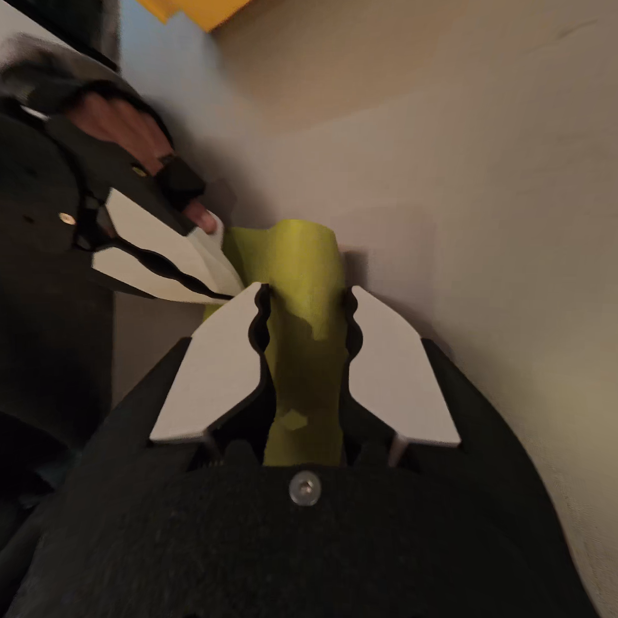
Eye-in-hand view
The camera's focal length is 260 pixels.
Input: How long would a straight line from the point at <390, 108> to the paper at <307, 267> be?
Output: 10 cm
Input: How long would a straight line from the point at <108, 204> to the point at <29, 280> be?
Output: 22 cm
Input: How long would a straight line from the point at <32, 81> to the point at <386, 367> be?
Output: 30 cm
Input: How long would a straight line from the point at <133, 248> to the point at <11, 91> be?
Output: 15 cm
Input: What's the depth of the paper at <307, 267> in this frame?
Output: 13 cm
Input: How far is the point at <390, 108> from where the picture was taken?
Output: 14 cm
